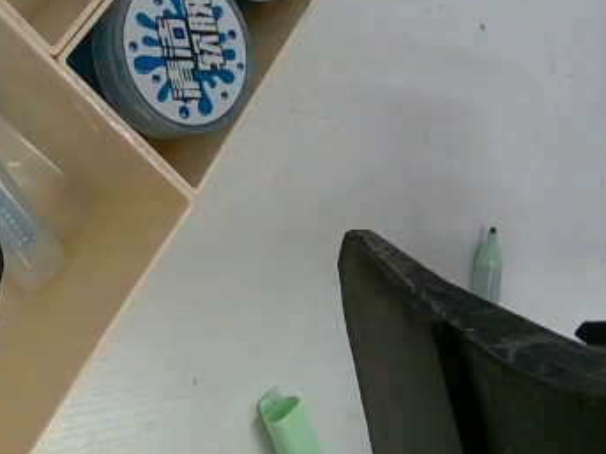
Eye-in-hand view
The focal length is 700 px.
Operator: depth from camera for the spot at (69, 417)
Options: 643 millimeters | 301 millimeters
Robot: 301 millimeters
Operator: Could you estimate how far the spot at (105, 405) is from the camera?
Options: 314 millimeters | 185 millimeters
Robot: 314 millimeters
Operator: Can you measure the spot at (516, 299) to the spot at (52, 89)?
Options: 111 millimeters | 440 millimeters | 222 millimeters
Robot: 440 millimeters
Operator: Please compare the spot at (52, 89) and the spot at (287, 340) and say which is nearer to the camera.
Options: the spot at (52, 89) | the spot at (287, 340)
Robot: the spot at (52, 89)
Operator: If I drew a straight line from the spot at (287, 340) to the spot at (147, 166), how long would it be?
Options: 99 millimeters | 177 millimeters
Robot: 177 millimeters
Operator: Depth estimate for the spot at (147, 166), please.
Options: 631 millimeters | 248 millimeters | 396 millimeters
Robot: 248 millimeters
